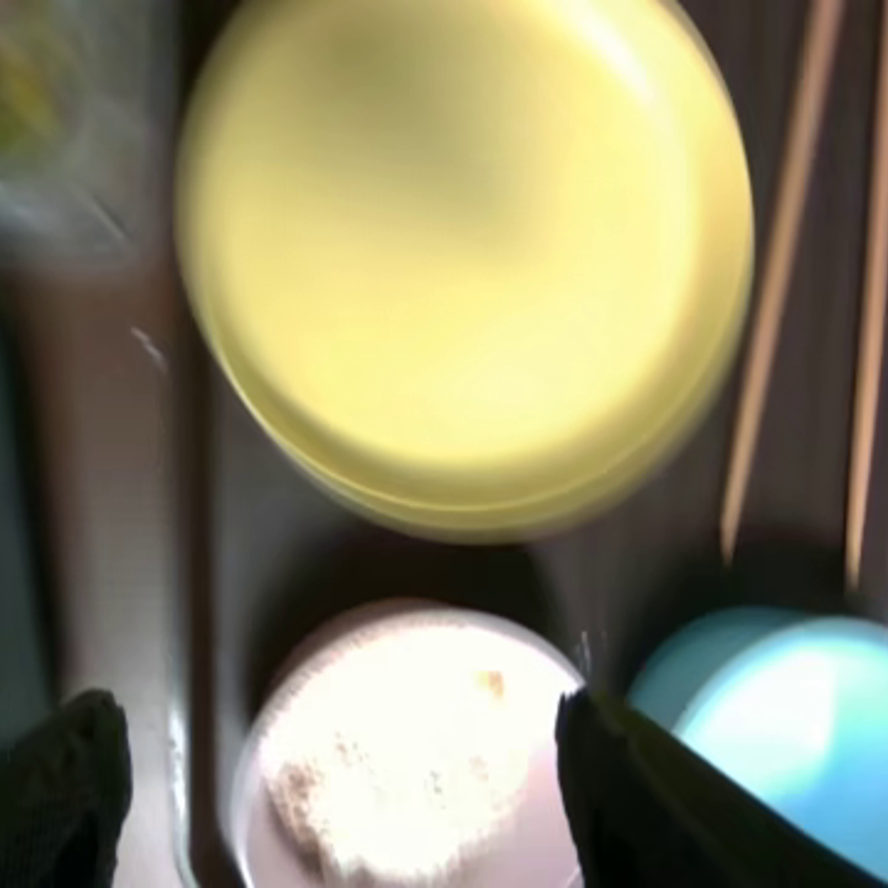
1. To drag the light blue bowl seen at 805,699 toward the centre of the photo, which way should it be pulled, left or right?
left
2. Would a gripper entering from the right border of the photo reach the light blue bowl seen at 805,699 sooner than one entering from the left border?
yes
